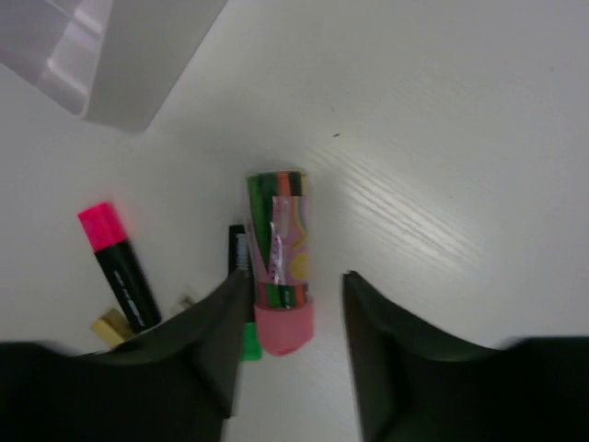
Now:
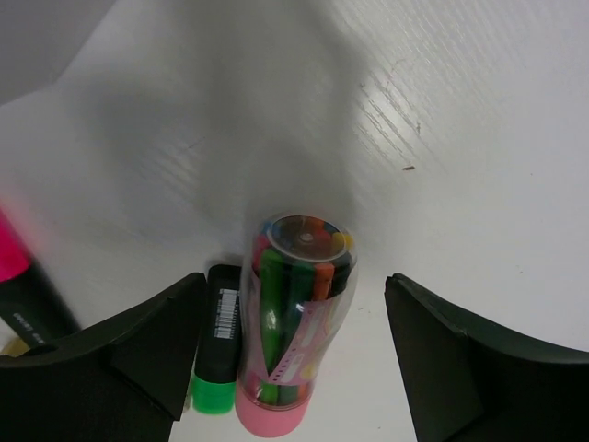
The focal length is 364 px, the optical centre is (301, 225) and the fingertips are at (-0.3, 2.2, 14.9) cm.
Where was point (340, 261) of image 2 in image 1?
[293, 173]
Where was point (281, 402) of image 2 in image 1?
[285, 304]
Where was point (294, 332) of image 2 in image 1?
[274, 224]
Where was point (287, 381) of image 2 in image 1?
[283, 278]
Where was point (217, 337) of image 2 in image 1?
[238, 269]
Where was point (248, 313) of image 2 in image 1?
[252, 244]
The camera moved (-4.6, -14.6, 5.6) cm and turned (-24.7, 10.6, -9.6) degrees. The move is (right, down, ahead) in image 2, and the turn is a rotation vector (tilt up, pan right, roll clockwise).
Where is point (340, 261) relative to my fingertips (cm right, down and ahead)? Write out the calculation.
In image 1: (293, 173)
Lens distortion: small
With the camera's turn undone = (293, 173) rotated by (24.7, -10.6, 9.6) degrees = (242, -20)
Shift in y = -20 - 261 = -281 px
Pixels from centre = -20 - 225 = -245 px
Depth = (focal length * move down - pixels from centre * move ahead) / shift = (364 * (-14.6) - (-245) * 5.6) / (-281) = (-5314.4 - (-1372)) / (-281) = -3942.4 / (-281) = 14.0 cm
Right of the camera = (x - centre x) * depth / focal length = (340 - 301) * 14.0 / 364 = 1.5 cm
Down from the camera = (y - centre y) * depth / focal length = (261 - 225) * 14.0 / 364 = 1.4 cm
From the fingertips = (right, down, depth) - fingertips = (1.5, 1.4, 14.0) - (-0.3, 2.2, 14.9) = (1.8, -0.8, -0.9) cm
Between the fingers? maybe
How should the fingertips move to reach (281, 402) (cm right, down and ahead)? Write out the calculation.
In image 1: (285, 304)
Lens distortion: small
With the camera's turn undone = (285, 304) rotated by (24.7, -10.6, 9.6) degrees = (215, 135)
Shift in y = 135 - 402 = -267 px
Pixels from centre = 135 - 225 = -90 px
Depth = (focal length * move down - pixels from centre * move ahead) / shift = (364 * (-14.6) - (-90) * 5.6) / (-267) = (-5314.4 - (-504)) / (-267) = -4810.4 / (-267) = 18.0 cm
Right of the camera = (x - centre x) * depth / focal length = (281 - 301) * 18.0 / 364 = -1.0 cm
Down from the camera = (y - centre y) * depth / focal length = (402 - 225) * 18.0 / 364 = 8.8 cm
From the fingertips = (right, down, depth) - fingertips = (-1.0, 8.8, 18.0) - (-0.3, 2.2, 14.9) = (-0.7, 6.6, 3.1) cm
Between the fingers? no
